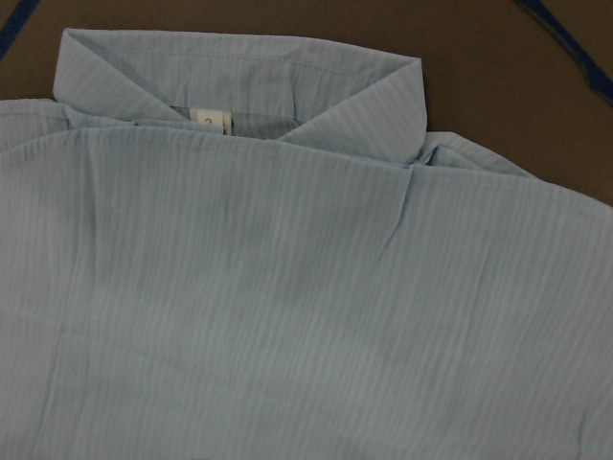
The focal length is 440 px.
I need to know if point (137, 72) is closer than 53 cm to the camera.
Yes.
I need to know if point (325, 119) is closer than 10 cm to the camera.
No.
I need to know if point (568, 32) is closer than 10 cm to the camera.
No.
